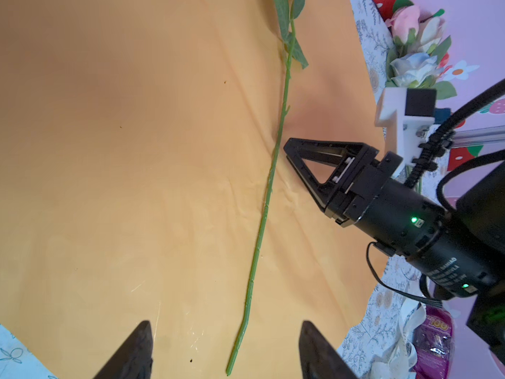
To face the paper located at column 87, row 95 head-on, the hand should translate 4.2 in left and 2.7 in up.
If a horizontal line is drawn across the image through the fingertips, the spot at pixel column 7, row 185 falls above it.
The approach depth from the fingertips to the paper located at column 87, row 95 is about 5.5 in.
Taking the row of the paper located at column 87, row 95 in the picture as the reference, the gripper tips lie below it.
